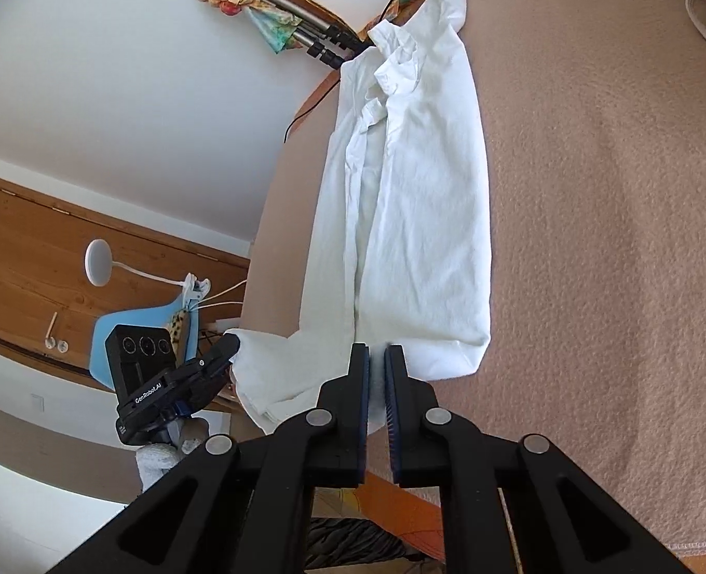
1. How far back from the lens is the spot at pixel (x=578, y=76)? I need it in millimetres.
Depth: 128 millimetres.
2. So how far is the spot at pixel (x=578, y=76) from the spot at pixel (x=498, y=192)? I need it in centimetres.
Roughly 9.9 centimetres in a straight line.
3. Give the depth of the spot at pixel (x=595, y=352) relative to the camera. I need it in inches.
The depth is 4.3 inches.
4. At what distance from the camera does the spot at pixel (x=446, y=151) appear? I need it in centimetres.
Depth: 20.5 centimetres.
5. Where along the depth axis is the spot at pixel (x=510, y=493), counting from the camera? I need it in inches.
Somewhere near 2.4 inches.
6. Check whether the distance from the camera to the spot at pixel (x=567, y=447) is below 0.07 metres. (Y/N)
N
